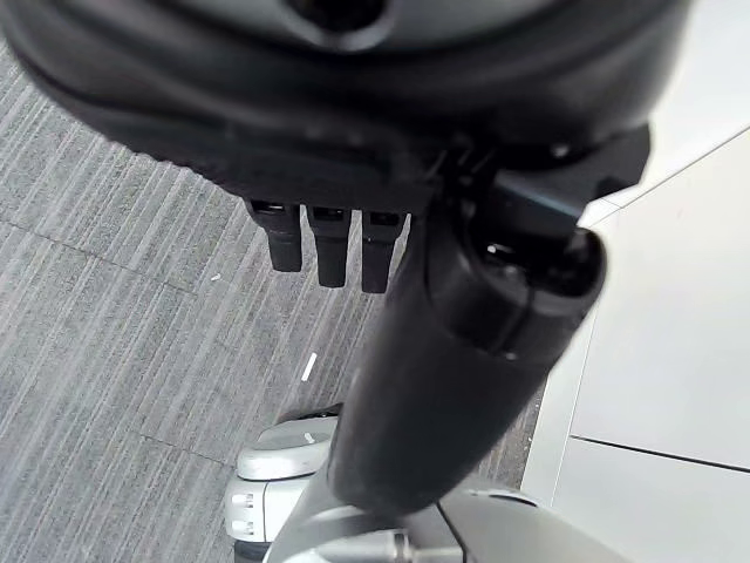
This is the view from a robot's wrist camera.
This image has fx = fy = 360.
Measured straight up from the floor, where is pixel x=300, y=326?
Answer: 0.0cm
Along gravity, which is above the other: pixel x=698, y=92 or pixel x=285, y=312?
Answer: pixel x=698, y=92
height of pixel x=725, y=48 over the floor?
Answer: 39.8cm
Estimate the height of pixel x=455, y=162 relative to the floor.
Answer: 62.2cm
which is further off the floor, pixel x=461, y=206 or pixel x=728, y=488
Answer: pixel x=461, y=206
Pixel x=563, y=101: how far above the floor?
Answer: 63.3cm
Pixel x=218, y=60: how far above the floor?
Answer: 63.0cm
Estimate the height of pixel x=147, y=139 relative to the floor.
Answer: 61.7cm
